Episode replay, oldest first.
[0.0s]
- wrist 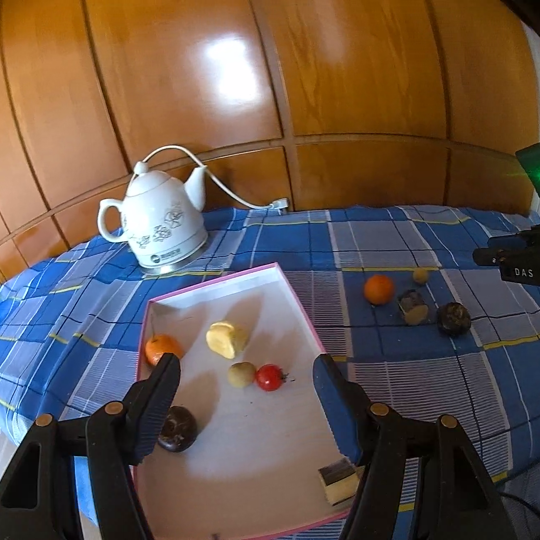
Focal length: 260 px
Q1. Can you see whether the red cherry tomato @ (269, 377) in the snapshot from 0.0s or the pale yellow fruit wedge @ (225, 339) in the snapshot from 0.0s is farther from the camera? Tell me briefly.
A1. The pale yellow fruit wedge.

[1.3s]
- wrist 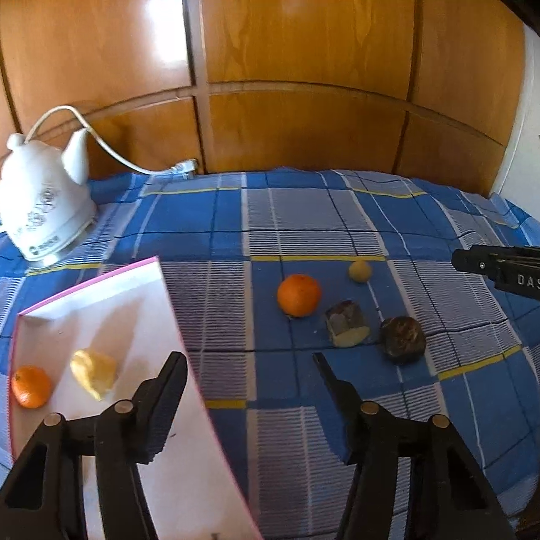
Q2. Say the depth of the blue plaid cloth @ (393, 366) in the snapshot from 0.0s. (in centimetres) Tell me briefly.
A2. Maybe 22.5 centimetres.

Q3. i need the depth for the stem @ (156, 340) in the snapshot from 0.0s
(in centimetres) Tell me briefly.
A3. Looks like 26.9 centimetres.

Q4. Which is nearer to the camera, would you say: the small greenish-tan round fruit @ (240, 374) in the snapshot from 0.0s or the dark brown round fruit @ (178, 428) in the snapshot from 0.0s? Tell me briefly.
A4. The dark brown round fruit, it seems.

